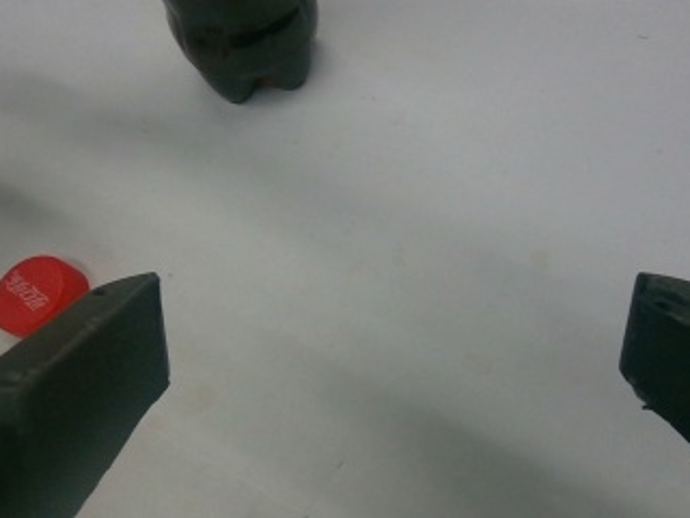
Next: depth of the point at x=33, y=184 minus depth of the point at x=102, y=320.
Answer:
13.5 centimeters
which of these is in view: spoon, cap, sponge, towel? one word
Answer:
Cap
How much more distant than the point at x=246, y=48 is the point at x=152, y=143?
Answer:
3.0 centimeters
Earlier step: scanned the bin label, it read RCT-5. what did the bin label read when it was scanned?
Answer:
The bin label read RCT-5.
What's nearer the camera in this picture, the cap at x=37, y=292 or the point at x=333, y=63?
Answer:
the cap at x=37, y=292
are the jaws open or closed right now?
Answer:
Open, jaws wide apart
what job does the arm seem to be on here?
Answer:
Probably reaching for a dark bottle
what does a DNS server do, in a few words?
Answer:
Turns domain names into IP addresses
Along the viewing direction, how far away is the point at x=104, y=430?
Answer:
7.0 centimeters
